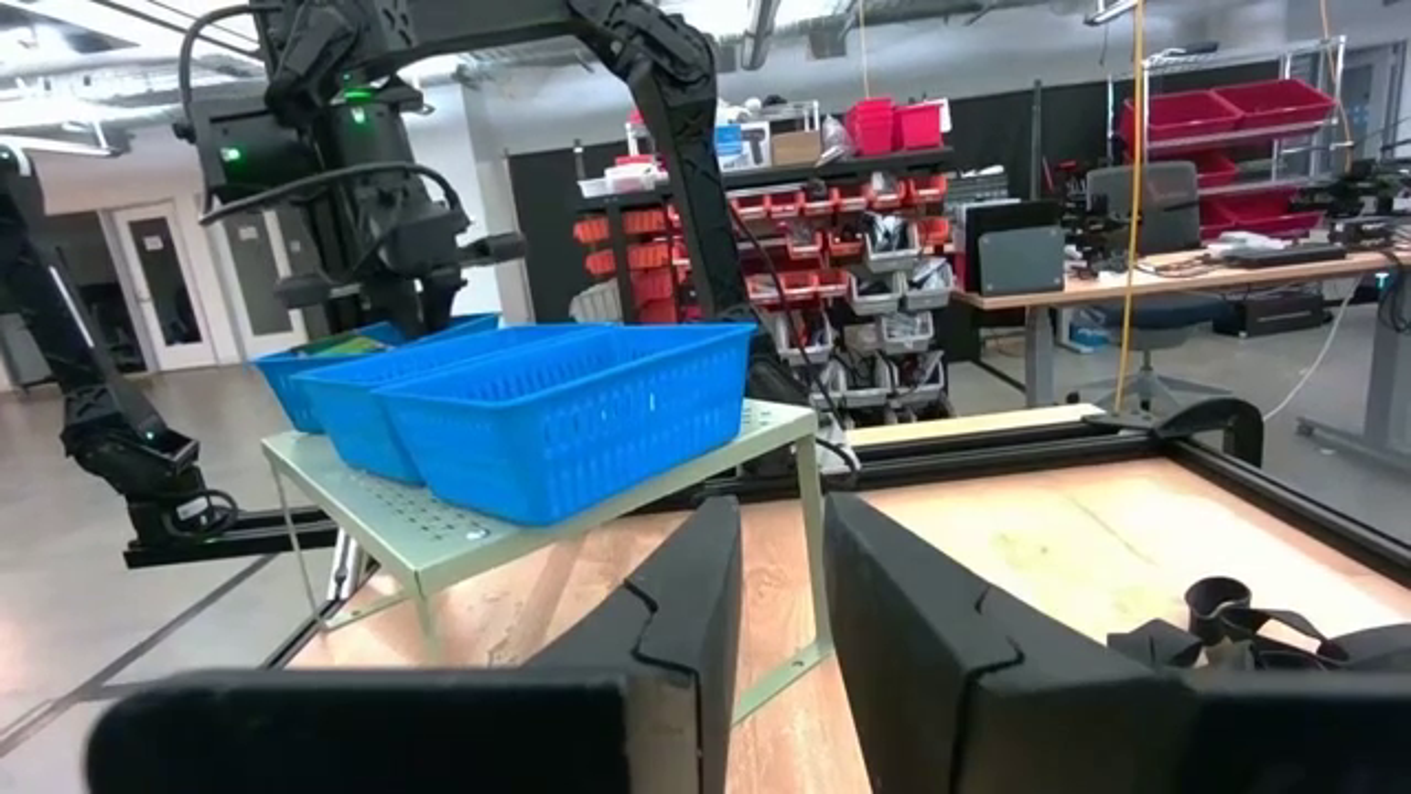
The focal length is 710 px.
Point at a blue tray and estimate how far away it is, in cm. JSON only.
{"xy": [536, 428], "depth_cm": 26.1}
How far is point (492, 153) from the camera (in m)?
4.604
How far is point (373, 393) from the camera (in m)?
0.324
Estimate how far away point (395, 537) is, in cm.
29.9
